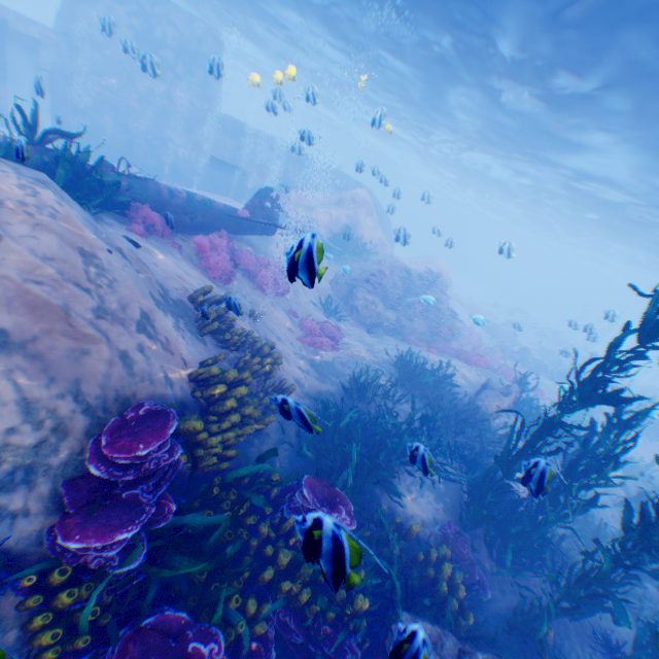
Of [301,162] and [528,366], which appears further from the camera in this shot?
[301,162]

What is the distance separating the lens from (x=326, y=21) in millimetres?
18094

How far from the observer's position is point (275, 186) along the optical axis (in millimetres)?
26766

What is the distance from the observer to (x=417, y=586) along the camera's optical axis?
5746 millimetres

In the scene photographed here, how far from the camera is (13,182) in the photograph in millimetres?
4402

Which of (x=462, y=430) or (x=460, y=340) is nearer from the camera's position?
(x=462, y=430)

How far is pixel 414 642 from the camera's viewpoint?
276 centimetres

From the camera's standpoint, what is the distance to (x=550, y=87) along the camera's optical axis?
45.7 feet

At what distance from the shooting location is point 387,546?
639cm

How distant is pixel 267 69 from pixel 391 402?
40773 mm

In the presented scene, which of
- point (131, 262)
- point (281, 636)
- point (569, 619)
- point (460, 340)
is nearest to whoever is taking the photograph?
point (281, 636)

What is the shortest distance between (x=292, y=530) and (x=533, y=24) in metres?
16.4

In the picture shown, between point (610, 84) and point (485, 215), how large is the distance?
58022 millimetres

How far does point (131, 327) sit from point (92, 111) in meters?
24.0

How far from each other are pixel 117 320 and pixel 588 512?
13.2 m

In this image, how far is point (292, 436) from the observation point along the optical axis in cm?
771

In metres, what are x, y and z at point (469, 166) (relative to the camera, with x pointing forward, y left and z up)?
(33.59, -14.22, 16.64)

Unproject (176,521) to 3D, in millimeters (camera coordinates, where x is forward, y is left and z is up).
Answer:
(4133, 1918, -2409)

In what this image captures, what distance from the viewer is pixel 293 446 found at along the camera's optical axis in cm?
750

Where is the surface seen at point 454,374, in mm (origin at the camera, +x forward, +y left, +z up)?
(13812, -5244, -1878)

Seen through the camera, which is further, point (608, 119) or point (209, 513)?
point (608, 119)

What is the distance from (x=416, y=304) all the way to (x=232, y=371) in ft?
45.8

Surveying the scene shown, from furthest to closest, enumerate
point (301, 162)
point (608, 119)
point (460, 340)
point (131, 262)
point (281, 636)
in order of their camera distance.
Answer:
1. point (301, 162)
2. point (460, 340)
3. point (608, 119)
4. point (131, 262)
5. point (281, 636)
